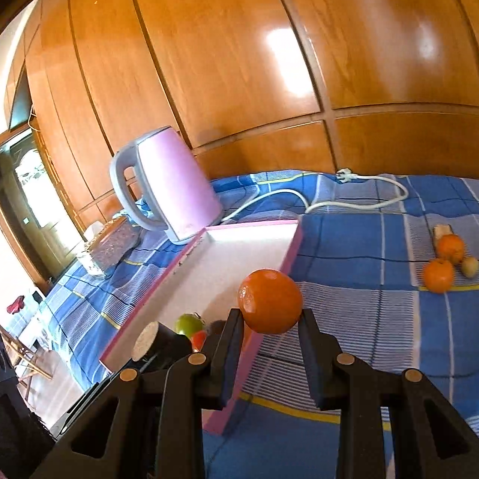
Input: Sweeping your eyes right to left across the picture, which one do you see second, the green tomato at (x=188, y=323) or the small yellow-brown fruit at (x=467, y=263)?
Output: The green tomato.
Input: In a mirror-image copy of this photo, is the small yellow-brown fruit at (x=467, y=263) to the left or right of the green tomato at (x=188, y=323)?
Output: Left.
